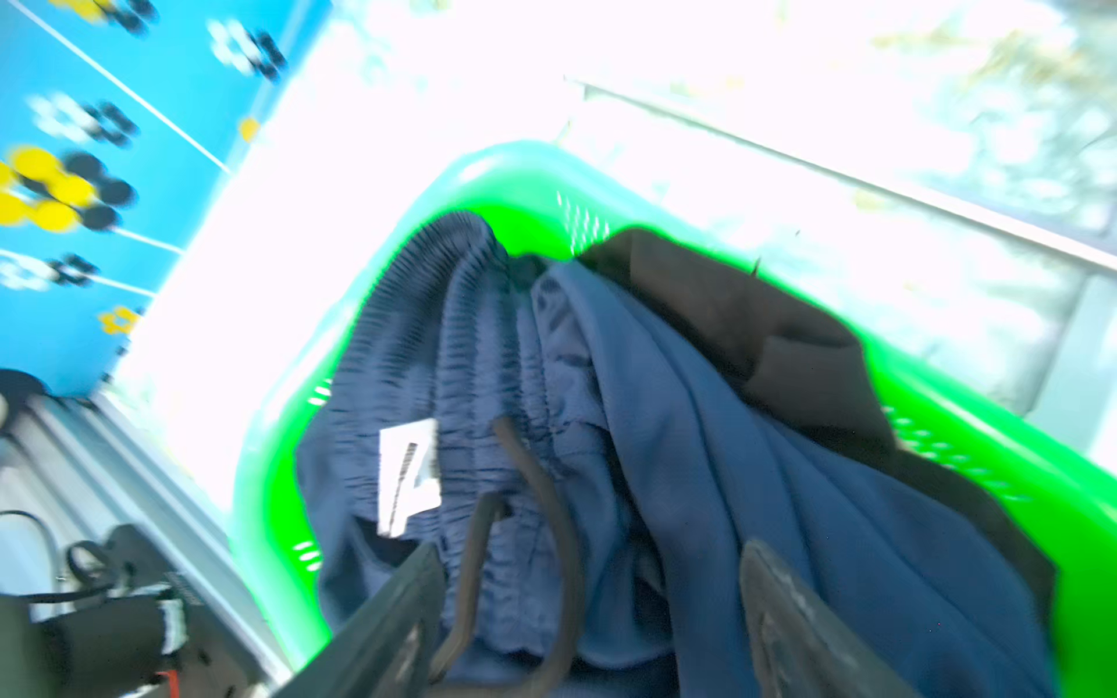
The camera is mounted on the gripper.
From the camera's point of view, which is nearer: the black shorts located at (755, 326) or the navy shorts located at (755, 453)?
The navy shorts, it seems.
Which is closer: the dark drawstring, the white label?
Looks like the dark drawstring.
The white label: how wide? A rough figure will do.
Around 2 centimetres, I'd say.
